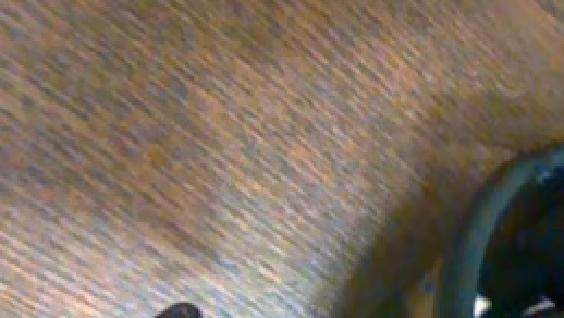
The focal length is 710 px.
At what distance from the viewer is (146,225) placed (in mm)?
118

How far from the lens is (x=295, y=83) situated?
0.113 meters

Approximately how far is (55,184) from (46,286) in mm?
16

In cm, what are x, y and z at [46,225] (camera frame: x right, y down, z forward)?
(-3.4, 1.0, 11.6)

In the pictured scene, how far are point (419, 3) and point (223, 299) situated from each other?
0.190ft

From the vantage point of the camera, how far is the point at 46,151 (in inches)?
4.45

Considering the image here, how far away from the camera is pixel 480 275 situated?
0.102 meters

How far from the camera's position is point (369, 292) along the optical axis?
12.4cm

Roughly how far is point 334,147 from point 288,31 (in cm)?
2.0

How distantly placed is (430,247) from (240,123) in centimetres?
3.9

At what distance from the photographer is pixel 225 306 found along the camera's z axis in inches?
4.82

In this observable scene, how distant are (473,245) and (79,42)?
6.5cm

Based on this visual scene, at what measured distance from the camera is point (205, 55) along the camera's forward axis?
111 millimetres

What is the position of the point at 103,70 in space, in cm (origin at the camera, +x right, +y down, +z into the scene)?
(-2.6, -1.3, 11.1)

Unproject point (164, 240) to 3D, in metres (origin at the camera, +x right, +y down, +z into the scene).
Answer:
(-0.018, 0.013, 0.118)

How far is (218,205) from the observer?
0.386ft

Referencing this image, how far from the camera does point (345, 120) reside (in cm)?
11.6
